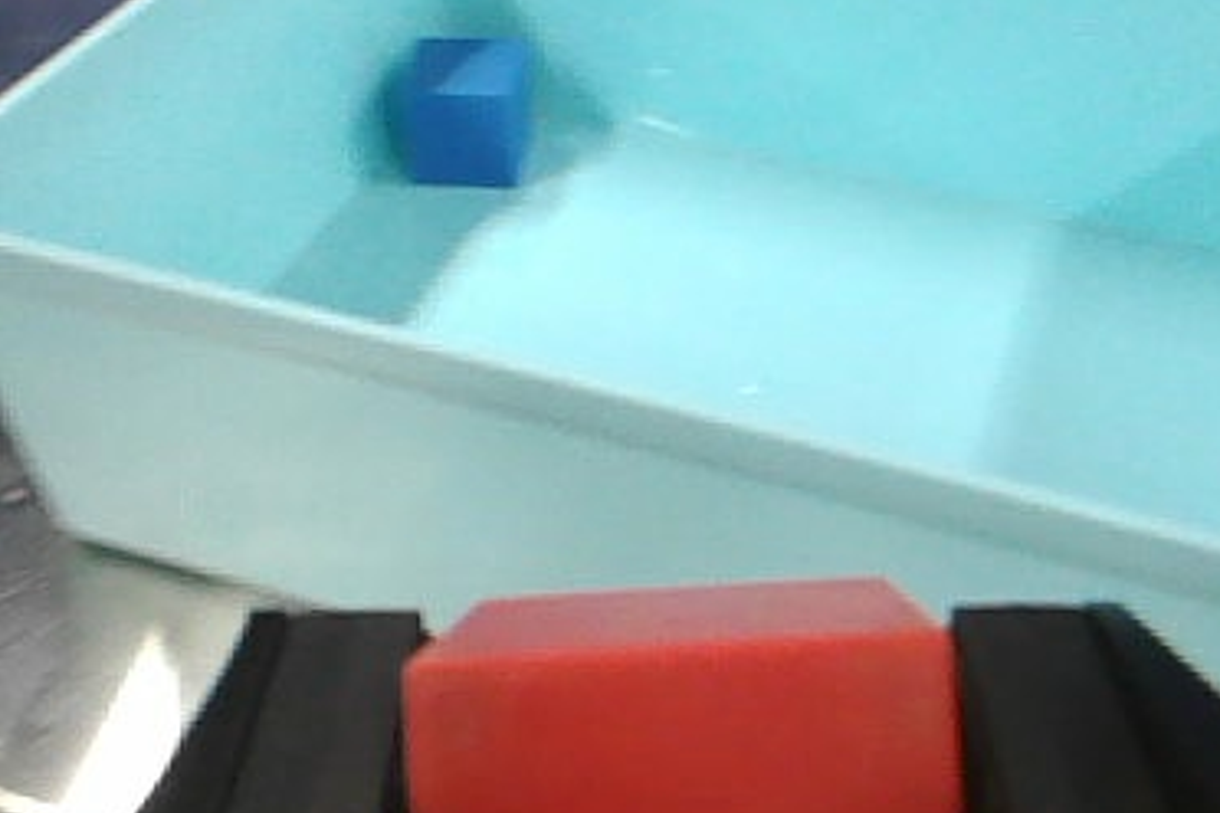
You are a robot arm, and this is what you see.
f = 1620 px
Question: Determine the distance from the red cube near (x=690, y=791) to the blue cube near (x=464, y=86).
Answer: around 40.7 centimeters

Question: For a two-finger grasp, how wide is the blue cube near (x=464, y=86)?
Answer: around 4.2 centimeters

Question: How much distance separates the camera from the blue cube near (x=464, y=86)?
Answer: around 49.0 centimeters

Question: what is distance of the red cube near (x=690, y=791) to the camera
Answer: around 9.7 centimeters

